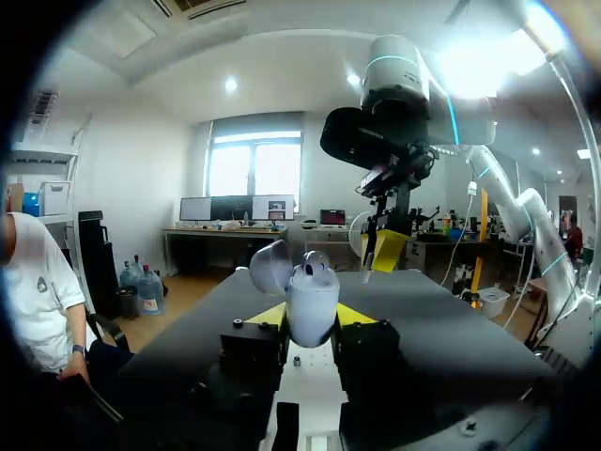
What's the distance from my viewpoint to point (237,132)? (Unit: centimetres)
Roughly 283.4 centimetres from the viewpoint.

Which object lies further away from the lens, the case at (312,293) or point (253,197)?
Looks like point (253,197).

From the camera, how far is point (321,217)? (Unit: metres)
The camera is 2.718 metres from point (321,217).

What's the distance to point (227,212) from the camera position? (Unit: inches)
It's roughly 101.3 inches from the lens.

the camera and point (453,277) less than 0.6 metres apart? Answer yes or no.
no

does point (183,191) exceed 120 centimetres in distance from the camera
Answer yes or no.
yes

